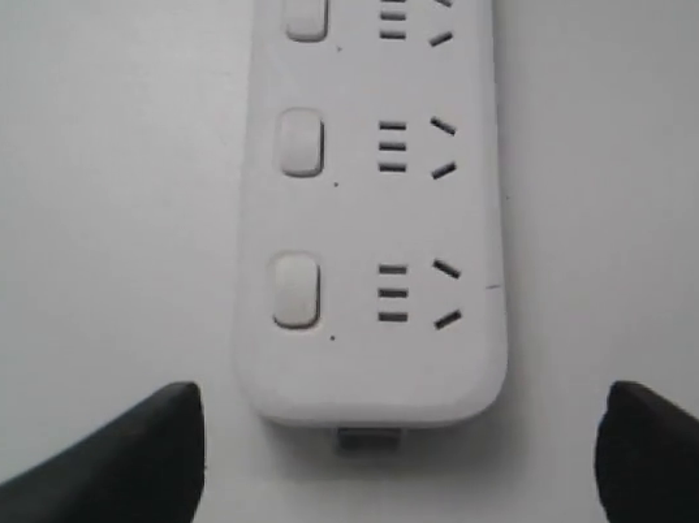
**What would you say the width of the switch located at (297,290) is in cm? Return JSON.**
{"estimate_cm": 1.2}

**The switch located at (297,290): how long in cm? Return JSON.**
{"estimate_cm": 2.0}

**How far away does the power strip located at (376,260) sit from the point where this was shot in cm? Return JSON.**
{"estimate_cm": 17.2}

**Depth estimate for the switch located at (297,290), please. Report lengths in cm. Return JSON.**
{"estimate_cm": 16.8}

